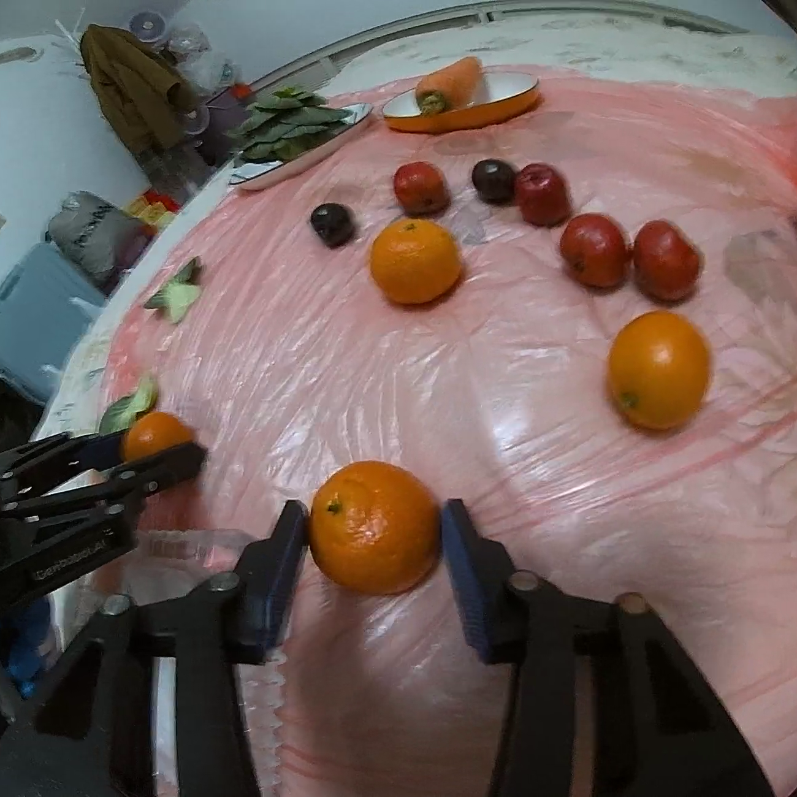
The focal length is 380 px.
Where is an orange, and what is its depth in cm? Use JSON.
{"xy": [375, 518], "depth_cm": 10.3}
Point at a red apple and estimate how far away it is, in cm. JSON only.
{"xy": [542, 195], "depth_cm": 15.0}
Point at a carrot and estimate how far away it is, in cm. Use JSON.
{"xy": [446, 89], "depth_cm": 23.4}
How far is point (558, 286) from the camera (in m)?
0.143
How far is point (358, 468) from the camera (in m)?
0.116
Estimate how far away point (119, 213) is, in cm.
108.2
